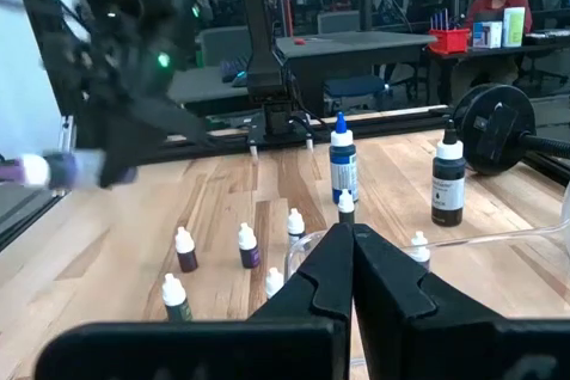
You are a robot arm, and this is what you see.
<question>Give an estimate of the overall length of the dark bottle near [447, 198].
A. 3 in
B. 2 in
C. 5 in</question>
<answer>C. 5 in</answer>
<question>Of the white cap near [173, 292] and the dark bottle near [447, 198], which one is farther from the camera?
A. the dark bottle
B. the white cap</question>
<answer>A. the dark bottle</answer>
<question>Exceeds 0.81 in in width: the dark bottle near [447, 198]?
A. No
B. Yes</question>
<answer>B. Yes</answer>
